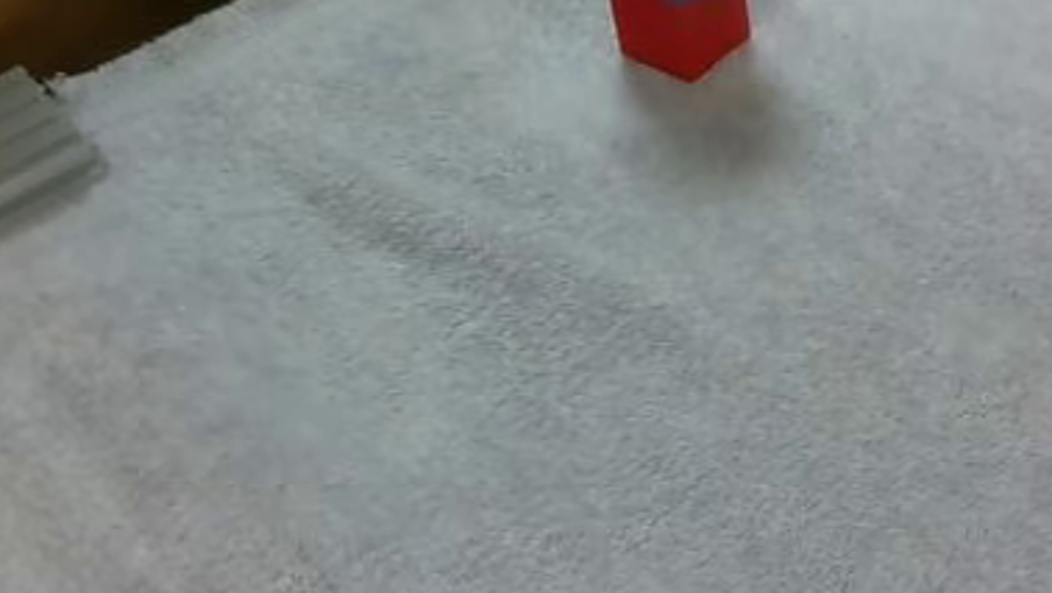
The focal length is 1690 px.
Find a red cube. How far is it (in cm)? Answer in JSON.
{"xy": [666, 34], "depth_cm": 66.9}
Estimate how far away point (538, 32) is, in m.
0.71
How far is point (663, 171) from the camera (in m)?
0.64
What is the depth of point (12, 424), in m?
0.59
